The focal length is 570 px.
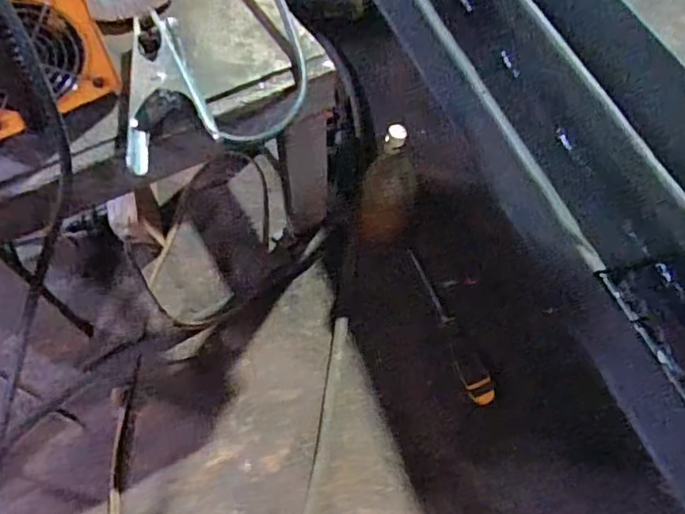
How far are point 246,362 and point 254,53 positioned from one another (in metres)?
0.344

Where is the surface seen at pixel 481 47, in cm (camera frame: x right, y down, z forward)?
(15.4, -23.1, 62.8)

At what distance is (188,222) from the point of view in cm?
78.7

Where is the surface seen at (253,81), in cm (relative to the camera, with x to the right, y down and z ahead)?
(-7.6, -15.3, 50.6)

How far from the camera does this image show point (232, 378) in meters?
0.669

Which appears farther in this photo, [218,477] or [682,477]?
[218,477]

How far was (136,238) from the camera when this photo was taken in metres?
0.713

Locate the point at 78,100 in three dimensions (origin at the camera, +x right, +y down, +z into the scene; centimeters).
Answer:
(-21.3, -12.6, 48.1)

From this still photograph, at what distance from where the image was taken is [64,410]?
654mm

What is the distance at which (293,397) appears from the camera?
0.656 meters

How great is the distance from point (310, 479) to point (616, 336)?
0.351 metres

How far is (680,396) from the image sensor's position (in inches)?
15.89

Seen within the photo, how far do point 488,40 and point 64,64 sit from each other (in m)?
0.418

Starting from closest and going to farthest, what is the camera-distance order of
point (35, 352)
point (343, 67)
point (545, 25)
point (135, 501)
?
point (545, 25)
point (135, 501)
point (35, 352)
point (343, 67)

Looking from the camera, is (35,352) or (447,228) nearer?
(35,352)

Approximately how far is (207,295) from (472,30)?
17.33 inches

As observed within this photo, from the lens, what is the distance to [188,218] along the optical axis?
2.592ft

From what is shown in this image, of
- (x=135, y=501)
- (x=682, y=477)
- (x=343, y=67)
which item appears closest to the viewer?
(x=682, y=477)

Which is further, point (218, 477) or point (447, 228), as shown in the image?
point (447, 228)

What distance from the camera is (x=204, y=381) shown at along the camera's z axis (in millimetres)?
666

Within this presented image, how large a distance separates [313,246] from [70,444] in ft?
1.152

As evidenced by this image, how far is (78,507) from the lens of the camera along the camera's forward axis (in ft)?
1.983

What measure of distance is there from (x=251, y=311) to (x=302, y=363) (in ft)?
0.297
